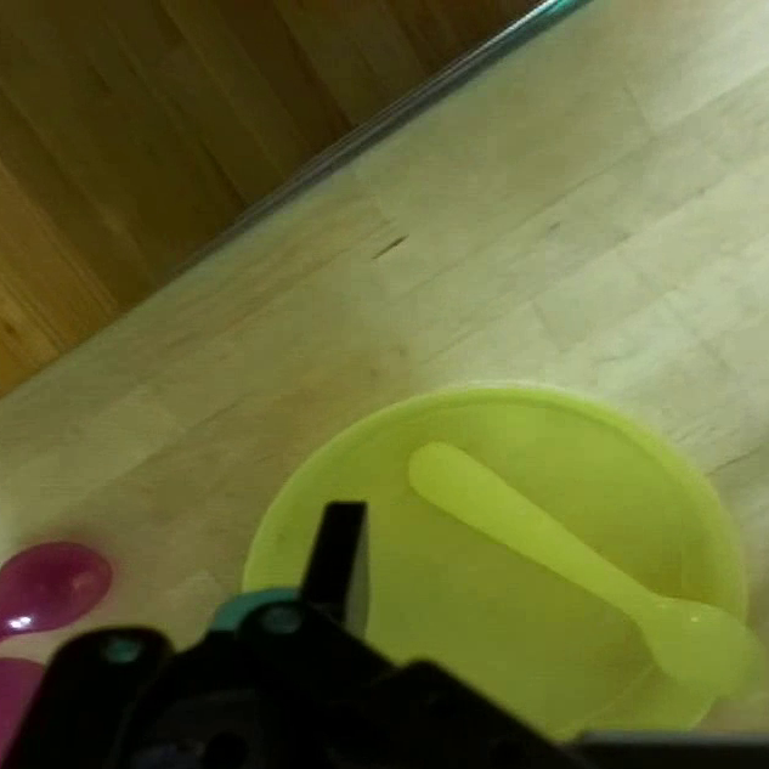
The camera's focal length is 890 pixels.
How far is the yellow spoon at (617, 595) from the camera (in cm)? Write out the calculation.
Physical span ≈ 15.5 cm
Endpoints: (407, 468), (748, 675)
Apparent span = sqrt((748 - 407)^2 + (675 - 468)^2) = 399 px
Depth = focal length * physical span / apparent span = 890 * 15.5 / 399 = 34.6 cm
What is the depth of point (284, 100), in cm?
110.1
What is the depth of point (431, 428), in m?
0.31
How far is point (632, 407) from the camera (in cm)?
31.6
